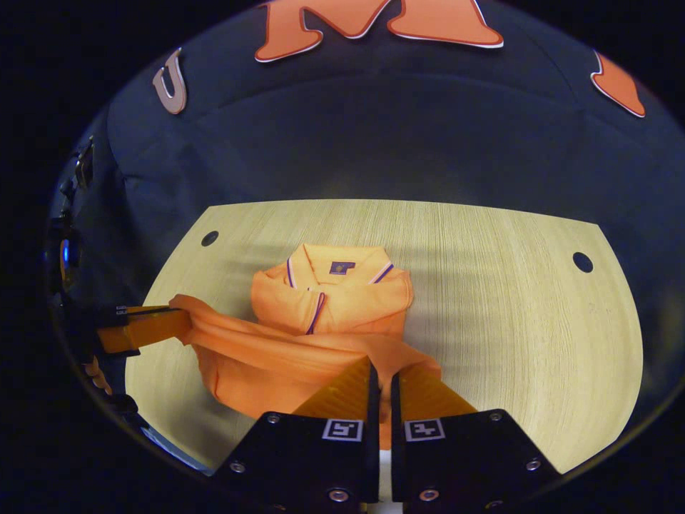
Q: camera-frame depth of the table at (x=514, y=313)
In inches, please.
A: 9.7
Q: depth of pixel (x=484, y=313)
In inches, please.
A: 10.3
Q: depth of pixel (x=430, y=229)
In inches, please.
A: 15.6
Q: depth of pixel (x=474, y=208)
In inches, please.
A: 16.3
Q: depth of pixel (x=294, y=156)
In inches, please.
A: 16.5
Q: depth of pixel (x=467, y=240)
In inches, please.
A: 14.2
